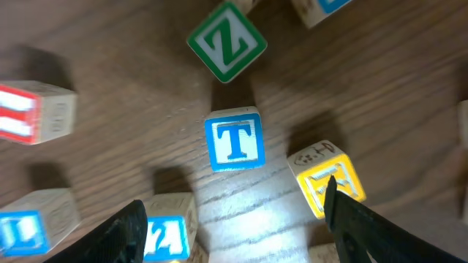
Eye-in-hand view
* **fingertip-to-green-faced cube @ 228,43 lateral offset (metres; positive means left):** 0.002
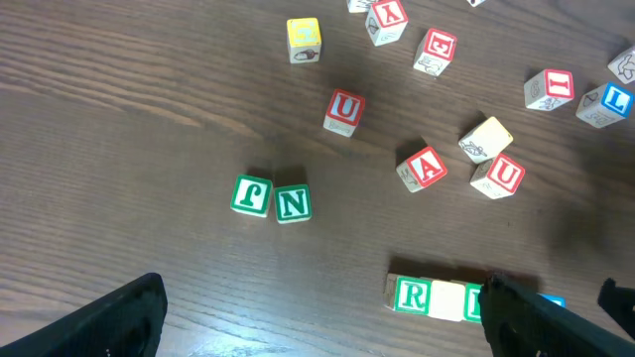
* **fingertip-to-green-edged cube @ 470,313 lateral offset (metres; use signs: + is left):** -0.128
